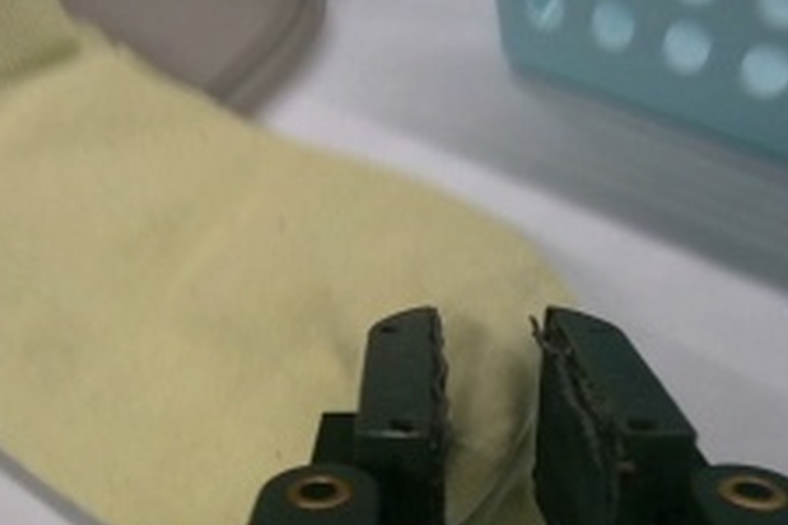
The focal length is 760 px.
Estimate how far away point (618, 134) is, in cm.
16.1
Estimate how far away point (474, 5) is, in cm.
19.0
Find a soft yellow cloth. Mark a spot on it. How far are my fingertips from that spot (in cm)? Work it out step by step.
Where the fingertips would meet: pixel (482, 365), depth ≈ 11.2 cm
Soft yellow cloth: pixel (120, 267), depth ≈ 14.4 cm
Ahead = object depth − fingertip depth = 14.4 − 11.2 = 3.2 cm
Right of the fingertips ≈ -6.6 cm
Down from the fingertips ≈ -1.7 cm
Distance = √(ahead² + right² + down²) = √(3.2² + (-6.6)² + (-1.7)²) = 7.5 cm
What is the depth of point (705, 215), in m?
0.147
